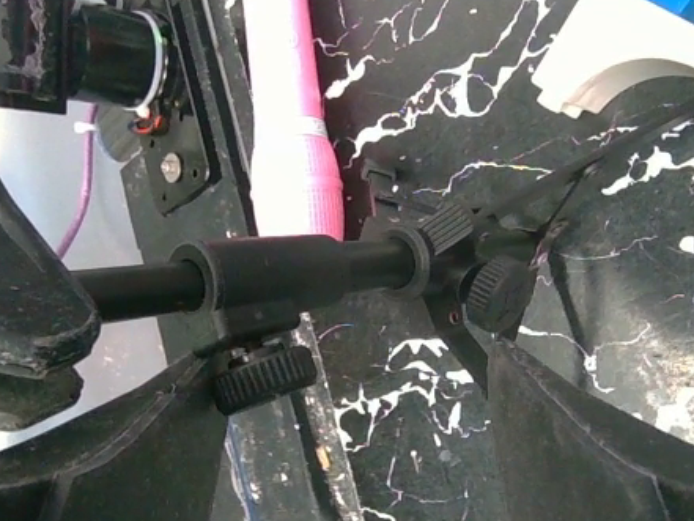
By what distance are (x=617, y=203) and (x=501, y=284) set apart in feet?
0.29

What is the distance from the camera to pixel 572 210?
23.9 cm

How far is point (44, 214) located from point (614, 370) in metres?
0.53

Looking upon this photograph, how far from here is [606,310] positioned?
232 mm

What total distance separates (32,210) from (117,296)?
1.843 ft

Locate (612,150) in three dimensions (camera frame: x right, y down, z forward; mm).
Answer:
(96, -40, 219)

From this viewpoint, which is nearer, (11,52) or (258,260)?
(258,260)

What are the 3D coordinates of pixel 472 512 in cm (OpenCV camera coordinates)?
(5.8, 11.5, 27.7)

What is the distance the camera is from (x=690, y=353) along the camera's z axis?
8.35 inches

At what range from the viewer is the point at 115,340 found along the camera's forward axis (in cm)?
50.1

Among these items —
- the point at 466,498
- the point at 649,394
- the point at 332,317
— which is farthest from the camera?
the point at 332,317

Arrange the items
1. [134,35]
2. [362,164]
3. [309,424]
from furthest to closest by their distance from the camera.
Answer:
[134,35] > [309,424] > [362,164]

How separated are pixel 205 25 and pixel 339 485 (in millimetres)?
294

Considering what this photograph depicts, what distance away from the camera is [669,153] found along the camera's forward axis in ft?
0.70

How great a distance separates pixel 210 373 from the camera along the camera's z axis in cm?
12.5

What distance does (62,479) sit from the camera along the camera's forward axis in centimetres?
6.8

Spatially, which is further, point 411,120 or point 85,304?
point 411,120

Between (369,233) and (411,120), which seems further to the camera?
(411,120)

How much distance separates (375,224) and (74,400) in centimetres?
9.9

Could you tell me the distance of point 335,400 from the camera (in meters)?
0.33

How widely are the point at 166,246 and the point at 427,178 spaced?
229 mm

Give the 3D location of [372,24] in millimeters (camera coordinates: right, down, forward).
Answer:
(12, -115, 303)

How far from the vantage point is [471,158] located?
0.882 feet
